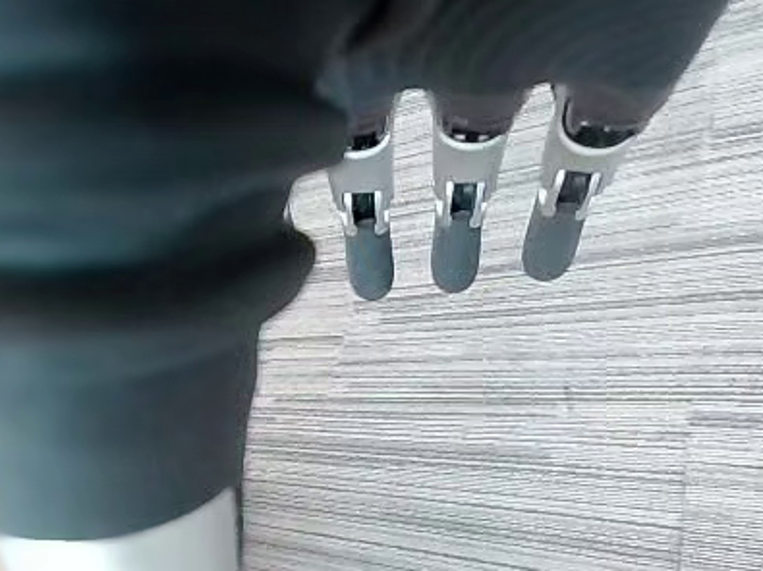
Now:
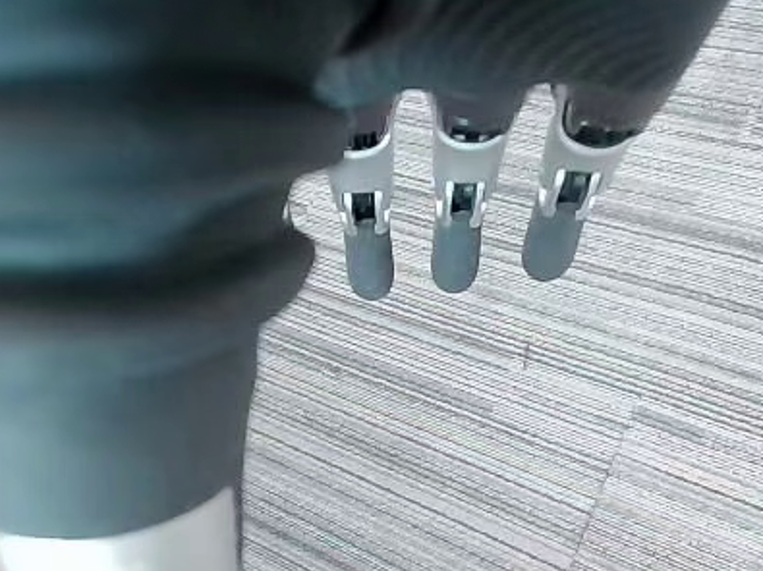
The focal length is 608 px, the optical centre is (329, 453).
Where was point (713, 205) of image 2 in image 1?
[697, 218]
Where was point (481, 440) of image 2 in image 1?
[549, 487]
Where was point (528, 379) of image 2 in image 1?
[576, 418]
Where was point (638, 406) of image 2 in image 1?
[692, 411]
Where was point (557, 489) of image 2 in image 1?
[638, 512]
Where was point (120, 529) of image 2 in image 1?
on the gripper
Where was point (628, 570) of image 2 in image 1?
out of view
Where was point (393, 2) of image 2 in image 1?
on the gripper
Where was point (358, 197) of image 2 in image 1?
on the gripper
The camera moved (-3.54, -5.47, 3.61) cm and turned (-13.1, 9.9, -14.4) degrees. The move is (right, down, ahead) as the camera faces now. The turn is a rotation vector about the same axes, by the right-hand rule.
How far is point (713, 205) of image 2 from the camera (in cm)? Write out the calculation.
Match in image 1: (697, 218)
Lens distortion: small
Without the rotation = (697, 218) rotated by (13.1, -9.9, 14.4) degrees = (657, 166)
Shift in x = 657 − 713 = -56 px
Pixels from centre = 657 − 329 = 328 px
Depth = (focal length × move right − pixels from centre × move ahead) ÷ shift = (608 × (-3.54) − 328 × 3.61) ÷ (-56) = (-2152.32 − 1184.08) ÷ (-56) = -3336.4 ÷ (-56) = 59.6 cm
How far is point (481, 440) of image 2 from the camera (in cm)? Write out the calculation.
Match in image 1: (549, 487)
Lens distortion: small
Without the rotation = (549, 487) rotated by (13.1, -9.9, 14.4) degrees = (440, 389)
Shift in y = 389 − 440 = -51 px
Pixels from centre = 389 − 453 = -64 px
Depth = (focal length × move down − pixels from centre × move ahead) ÷ shift = (608 × (-5.47) − (-64) × 3.61) ÷ (-51) = (-3325.76 − (-231.04)) ÷ (-51) = -3094.72 ÷ (-51) = 60.7 cm
